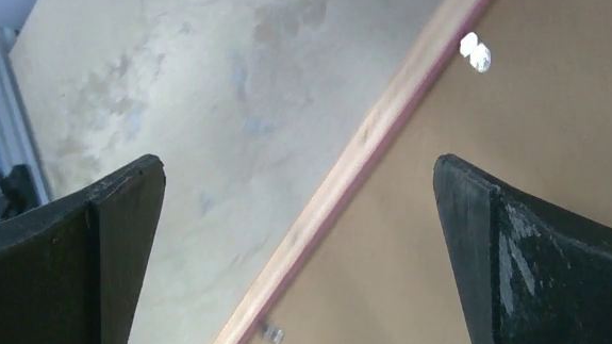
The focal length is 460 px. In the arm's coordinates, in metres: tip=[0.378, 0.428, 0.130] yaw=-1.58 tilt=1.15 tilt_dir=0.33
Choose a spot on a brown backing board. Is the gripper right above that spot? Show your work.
Brown backing board: at (597, 118)
Where the gripper would land: (421, 170)
Offset right in the picture ≈ 0.077 m
Offset up in the picture ≈ 0.021 m
Picture right, in the arm's axes = (cos(yaw), sin(yaw)) = (cos(-1.58), sin(-1.58)) = (-0.009, -1.000)
Picture up, in the arm's axes = (-sin(yaw), cos(yaw)) = (1.000, -0.009)
Move = offset right × picture right + offset up × picture up = 0.077 × (-0.009, -1.000) + 0.021 × (1.000, -0.009) = (0.020, -0.077) m
New position = tip + move = (0.378, 0.428) + (0.020, -0.077) = (0.398, 0.351) m
Length of the move = √(0.020² + (-0.077)²) = 0.080 m
Lined up (within 0.02 m)? 0.080 ≥ 0.02, so no
